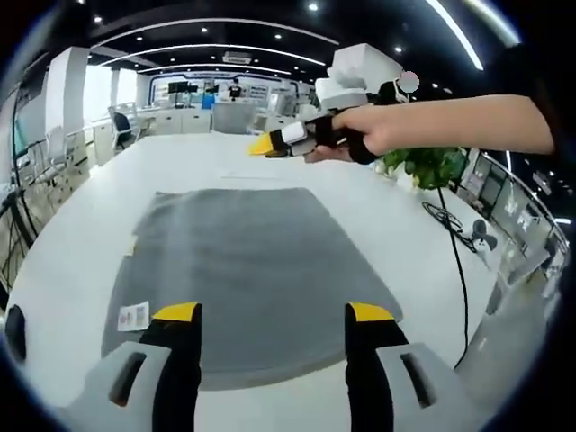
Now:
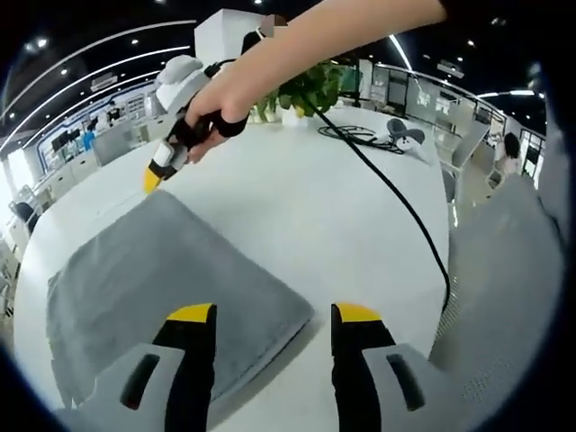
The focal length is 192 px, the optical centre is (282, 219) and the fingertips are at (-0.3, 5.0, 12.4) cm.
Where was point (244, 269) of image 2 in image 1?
[367, 275]
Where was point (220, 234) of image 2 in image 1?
[354, 244]
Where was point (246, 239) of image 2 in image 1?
[367, 256]
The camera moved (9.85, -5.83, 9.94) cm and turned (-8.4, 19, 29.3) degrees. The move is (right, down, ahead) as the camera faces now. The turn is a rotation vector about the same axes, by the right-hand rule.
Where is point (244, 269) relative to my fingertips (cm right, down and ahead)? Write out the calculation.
Same point in image 1: (367, 275)
Lens distortion: too large to triangulate
Depth ≈ 20.0 cm
Right of the camera ≈ -4.1 cm
Down from the camera ≈ 5.4 cm
Offset = (right, down, depth) − fingertips = (-4.1, 5.4, 20.0) − (-0.3, 5.0, 12.4) = (-3.8, 0.4, 7.6) cm
If I closed now, would that point be between the fingertips? no
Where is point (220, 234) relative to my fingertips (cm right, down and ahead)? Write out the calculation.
Same point in image 1: (354, 244)
Lens distortion: too large to triangulate
Depth ≈ 24.3 cm
Right of the camera ≈ -8.1 cm
Down from the camera ≈ 2.0 cm
Offset = (right, down, depth) − fingertips = (-8.1, 2.0, 24.3) − (-0.3, 5.0, 12.4) = (-7.8, -3.0, 11.9) cm
If I closed now, would that point be between the fingertips? no
